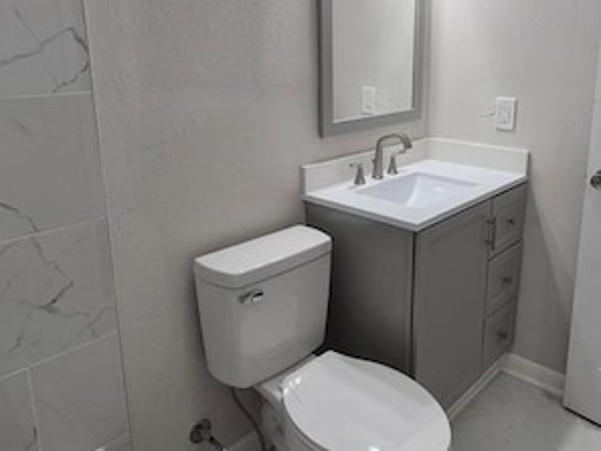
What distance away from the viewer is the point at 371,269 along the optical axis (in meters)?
1.56

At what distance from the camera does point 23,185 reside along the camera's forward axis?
1100mm

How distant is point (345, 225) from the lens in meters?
1.60

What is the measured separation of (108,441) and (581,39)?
184cm

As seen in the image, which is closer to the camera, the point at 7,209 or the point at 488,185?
the point at 7,209

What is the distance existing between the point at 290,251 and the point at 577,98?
3.71 feet

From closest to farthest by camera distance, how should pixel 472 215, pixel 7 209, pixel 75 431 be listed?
1. pixel 7 209
2. pixel 75 431
3. pixel 472 215

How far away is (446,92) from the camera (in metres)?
1.99

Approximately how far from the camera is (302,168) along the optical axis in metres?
1.66

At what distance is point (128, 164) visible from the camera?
1.26 metres

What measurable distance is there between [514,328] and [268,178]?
124 cm

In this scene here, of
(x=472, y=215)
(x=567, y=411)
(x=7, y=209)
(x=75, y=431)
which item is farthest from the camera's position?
(x=567, y=411)

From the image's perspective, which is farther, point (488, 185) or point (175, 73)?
point (488, 185)

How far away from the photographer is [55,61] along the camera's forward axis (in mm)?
1073

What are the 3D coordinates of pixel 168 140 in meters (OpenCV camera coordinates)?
(-0.33, -0.23, 1.32)

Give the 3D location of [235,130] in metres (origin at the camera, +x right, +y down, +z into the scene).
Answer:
(-0.18, -0.29, 1.45)

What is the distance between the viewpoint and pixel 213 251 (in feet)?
4.89

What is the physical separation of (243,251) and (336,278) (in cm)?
36

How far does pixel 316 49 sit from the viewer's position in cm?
157

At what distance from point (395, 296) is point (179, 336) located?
618mm

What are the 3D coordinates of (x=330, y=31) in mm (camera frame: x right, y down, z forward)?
(103, -644, 1557)

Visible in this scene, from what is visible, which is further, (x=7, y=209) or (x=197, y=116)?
(x=197, y=116)

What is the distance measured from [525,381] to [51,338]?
1729mm
